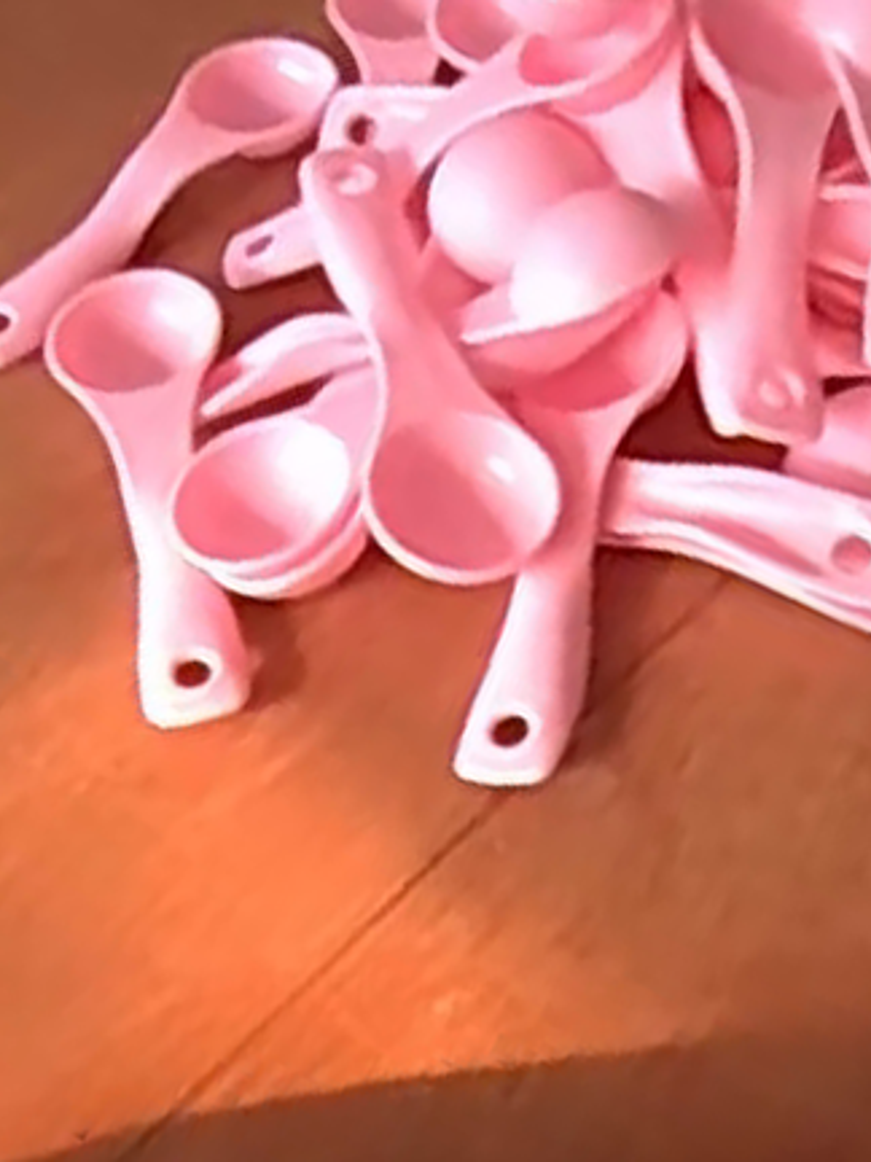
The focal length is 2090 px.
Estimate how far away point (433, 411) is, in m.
0.411
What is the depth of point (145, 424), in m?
0.425
